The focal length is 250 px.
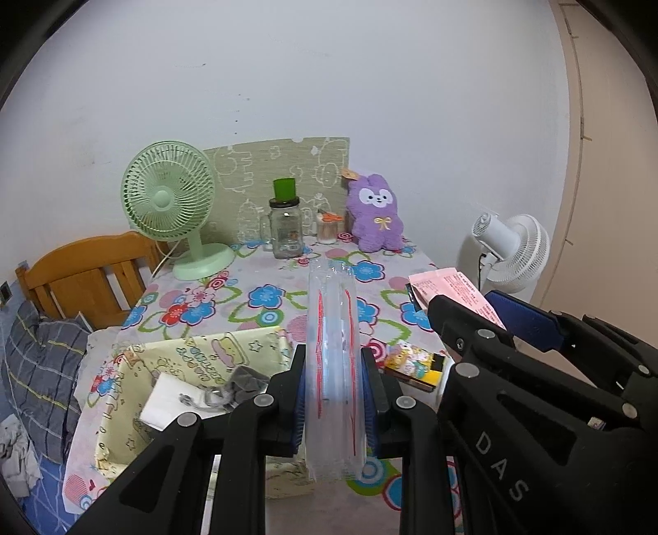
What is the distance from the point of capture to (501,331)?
0.264ft

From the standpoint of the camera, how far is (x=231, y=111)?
1.651 feet

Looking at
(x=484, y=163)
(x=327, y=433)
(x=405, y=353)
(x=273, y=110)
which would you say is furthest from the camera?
(x=484, y=163)

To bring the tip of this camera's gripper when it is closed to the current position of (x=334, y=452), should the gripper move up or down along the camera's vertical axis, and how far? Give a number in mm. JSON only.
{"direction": "down", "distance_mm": 28}

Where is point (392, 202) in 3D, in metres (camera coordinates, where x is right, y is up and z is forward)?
(0.160, 0.224, 0.628)

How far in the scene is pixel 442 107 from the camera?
0.576 metres

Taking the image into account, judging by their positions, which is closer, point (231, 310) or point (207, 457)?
point (207, 457)

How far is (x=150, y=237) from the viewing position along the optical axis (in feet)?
1.453

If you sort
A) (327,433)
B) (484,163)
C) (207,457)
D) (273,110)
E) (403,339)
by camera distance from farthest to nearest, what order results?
(484,163) > (273,110) > (403,339) > (327,433) > (207,457)

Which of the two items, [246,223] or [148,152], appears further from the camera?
[246,223]

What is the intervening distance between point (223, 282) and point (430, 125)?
2.384 ft

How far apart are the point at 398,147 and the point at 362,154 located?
0.376 feet

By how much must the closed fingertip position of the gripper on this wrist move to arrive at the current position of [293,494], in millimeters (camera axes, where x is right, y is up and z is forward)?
(-34, -155, 43)

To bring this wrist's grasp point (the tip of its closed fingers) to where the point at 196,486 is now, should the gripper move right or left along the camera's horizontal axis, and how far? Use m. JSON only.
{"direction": "left", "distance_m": 0.037}

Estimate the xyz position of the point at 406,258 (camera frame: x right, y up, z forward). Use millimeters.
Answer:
(187, 72, 606)

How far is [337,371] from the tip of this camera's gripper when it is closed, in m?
0.031

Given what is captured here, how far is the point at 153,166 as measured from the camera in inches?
13.82

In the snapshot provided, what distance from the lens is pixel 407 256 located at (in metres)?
0.615

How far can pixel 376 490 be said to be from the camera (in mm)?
191

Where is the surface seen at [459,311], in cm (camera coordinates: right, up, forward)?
(5.8, -1.1, 10.5)

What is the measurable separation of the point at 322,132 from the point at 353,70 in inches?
8.28

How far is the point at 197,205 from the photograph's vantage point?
17.09 inches

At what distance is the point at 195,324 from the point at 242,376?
0.756 feet

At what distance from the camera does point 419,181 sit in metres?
0.706

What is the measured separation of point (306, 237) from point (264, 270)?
0.674 feet

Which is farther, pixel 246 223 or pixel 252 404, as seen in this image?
pixel 246 223

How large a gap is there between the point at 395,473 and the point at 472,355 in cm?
21.4
